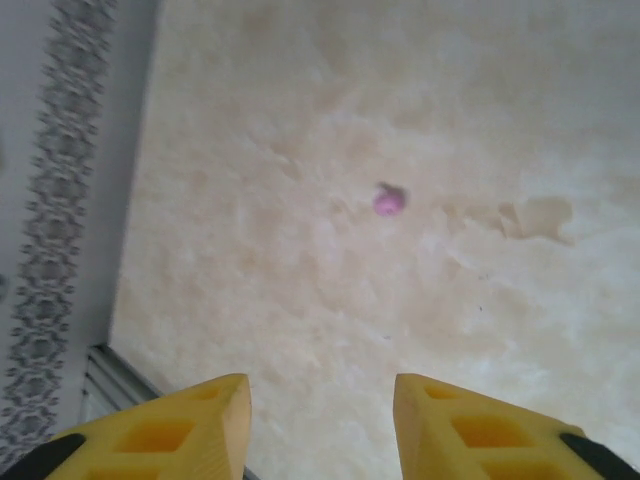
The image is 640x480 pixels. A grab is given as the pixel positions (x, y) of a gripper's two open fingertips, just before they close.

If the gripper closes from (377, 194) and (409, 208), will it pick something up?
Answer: Yes

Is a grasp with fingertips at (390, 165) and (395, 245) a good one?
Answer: Yes

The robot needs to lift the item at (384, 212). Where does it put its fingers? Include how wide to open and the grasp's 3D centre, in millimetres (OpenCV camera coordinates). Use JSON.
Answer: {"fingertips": [[387, 174], [392, 236]], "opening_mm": 47, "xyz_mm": [51, -29, 291]}

